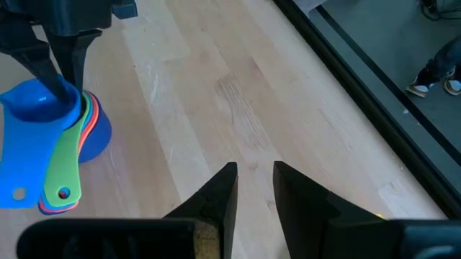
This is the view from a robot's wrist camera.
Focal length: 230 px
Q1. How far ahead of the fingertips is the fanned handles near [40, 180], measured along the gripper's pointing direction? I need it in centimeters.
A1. 8

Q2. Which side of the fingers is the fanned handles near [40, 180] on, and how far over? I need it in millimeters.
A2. left 179

